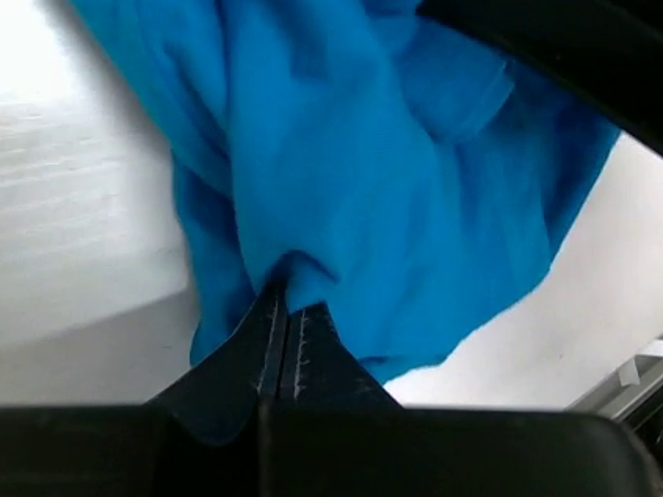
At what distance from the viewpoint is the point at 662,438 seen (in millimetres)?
423

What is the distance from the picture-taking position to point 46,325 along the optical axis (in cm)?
14.0

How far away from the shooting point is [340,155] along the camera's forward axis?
0.136m

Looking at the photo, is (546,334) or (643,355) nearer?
(546,334)

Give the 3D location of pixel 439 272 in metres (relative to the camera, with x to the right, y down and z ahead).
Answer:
(0.032, 0.007, 0.186)

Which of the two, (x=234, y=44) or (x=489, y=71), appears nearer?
(x=234, y=44)

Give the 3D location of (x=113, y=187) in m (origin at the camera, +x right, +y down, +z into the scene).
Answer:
(-0.050, -0.014, 0.140)

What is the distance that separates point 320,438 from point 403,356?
0.539 ft

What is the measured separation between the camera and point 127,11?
118mm

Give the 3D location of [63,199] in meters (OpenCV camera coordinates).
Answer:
(-0.059, -0.011, 0.133)

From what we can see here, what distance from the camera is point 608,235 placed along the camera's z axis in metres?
0.320

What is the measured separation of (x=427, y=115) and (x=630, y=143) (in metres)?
0.190

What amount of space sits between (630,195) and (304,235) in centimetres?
25.0

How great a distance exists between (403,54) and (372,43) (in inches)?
0.99

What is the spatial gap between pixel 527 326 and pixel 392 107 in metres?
0.183

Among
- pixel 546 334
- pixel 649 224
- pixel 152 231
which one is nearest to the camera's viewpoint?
pixel 152 231

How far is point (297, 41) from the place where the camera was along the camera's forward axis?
0.427ft

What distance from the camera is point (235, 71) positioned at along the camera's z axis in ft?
0.419

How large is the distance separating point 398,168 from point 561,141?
3.29 inches

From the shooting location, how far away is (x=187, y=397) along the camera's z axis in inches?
3.27

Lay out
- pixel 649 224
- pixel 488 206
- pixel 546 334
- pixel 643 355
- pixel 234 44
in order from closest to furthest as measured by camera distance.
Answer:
1. pixel 234 44
2. pixel 488 206
3. pixel 546 334
4. pixel 649 224
5. pixel 643 355

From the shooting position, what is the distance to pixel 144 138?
5.56 inches

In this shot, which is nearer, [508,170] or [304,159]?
[304,159]
